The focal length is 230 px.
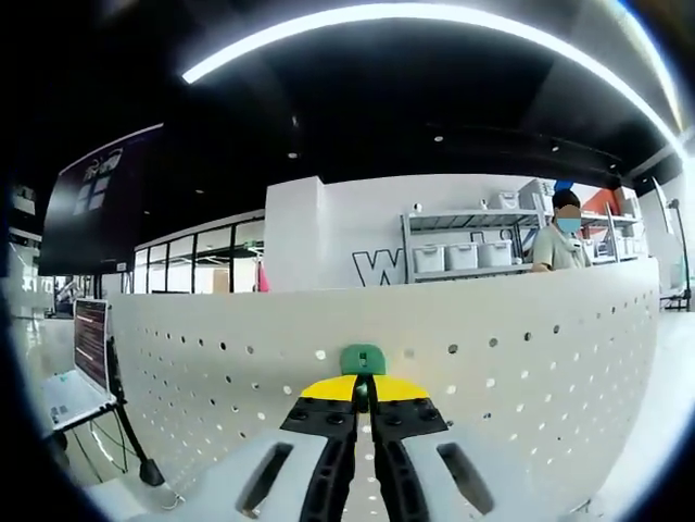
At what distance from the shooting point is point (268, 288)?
2534mm

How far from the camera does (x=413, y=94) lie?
5.324 ft

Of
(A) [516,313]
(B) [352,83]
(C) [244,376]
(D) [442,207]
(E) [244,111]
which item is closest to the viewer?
(A) [516,313]

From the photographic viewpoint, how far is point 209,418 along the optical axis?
13.2 cm

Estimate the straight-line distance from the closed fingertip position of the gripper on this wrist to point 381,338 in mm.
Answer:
19

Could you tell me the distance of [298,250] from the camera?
2541mm

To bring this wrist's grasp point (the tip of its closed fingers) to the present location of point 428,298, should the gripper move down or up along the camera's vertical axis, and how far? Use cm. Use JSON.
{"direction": "up", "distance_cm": 3.9}

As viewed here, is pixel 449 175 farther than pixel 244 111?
Yes

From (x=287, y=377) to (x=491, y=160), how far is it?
3117 millimetres

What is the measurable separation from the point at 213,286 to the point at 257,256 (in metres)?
1.132

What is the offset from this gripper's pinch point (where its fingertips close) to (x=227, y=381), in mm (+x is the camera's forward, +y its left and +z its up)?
(4, 106, -26)

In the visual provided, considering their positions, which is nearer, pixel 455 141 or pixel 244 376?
pixel 244 376

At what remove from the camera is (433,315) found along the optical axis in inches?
4.58

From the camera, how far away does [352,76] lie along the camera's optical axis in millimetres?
1460

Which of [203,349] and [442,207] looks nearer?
[203,349]

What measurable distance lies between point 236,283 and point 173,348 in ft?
12.358

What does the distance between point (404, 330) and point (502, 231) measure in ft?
9.974

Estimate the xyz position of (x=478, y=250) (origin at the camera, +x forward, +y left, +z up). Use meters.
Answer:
(2.016, -1.150, 0.165)

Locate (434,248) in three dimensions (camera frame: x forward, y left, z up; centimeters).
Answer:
(195.7, -66.7, 17.0)

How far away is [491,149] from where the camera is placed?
215.5cm

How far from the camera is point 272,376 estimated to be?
12.7cm

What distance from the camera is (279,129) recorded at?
2.006 m

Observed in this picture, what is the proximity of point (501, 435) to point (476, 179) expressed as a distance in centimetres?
302.6

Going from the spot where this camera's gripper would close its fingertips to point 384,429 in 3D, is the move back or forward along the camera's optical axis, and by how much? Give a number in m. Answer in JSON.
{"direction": "back", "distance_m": 0.066}

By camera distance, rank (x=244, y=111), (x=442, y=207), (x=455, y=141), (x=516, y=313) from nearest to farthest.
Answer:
(x=516, y=313), (x=244, y=111), (x=455, y=141), (x=442, y=207)

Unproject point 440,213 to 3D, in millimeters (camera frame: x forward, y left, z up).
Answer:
(2080, -779, 520)

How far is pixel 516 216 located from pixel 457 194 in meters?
0.775
